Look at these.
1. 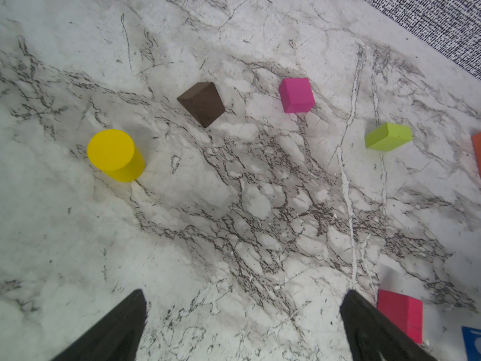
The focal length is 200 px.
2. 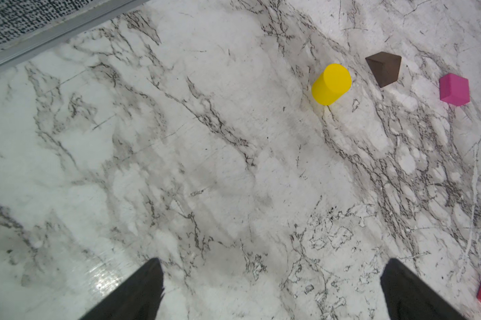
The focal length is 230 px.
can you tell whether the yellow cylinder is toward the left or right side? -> Right
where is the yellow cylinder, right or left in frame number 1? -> Left
